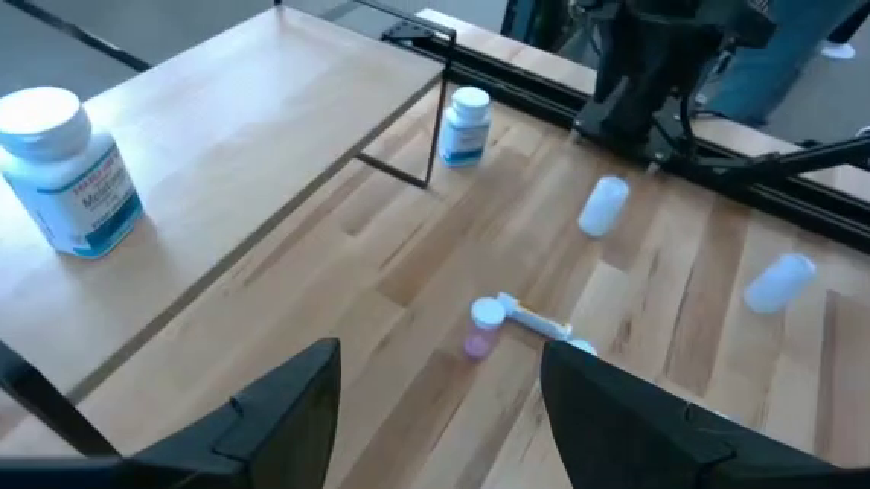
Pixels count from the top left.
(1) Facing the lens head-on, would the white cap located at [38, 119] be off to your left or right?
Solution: Right.
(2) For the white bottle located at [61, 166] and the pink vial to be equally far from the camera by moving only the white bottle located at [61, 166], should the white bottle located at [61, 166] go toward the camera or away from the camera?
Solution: Away from the camera.
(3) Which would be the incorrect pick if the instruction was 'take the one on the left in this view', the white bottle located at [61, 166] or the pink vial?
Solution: The pink vial.
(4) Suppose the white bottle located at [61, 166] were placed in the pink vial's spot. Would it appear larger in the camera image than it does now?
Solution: No.
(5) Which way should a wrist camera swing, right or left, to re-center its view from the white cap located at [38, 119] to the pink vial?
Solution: Right.
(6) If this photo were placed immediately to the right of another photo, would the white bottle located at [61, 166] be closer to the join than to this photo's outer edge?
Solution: Yes.
